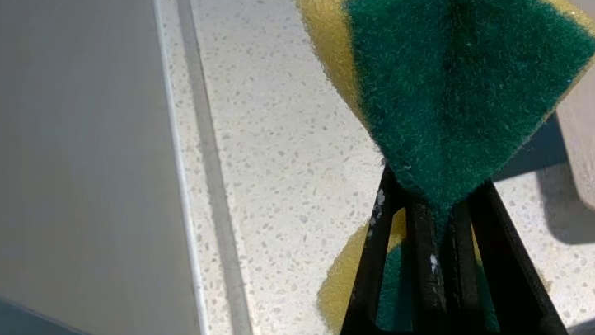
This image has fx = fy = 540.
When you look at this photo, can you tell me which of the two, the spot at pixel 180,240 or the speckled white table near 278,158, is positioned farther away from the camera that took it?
speckled white table near 278,158
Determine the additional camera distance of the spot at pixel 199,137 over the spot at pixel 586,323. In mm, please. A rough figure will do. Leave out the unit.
60
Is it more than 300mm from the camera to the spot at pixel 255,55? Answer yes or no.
yes
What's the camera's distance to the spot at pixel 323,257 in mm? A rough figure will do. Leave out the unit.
332
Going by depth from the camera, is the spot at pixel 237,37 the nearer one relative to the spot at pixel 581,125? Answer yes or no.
no
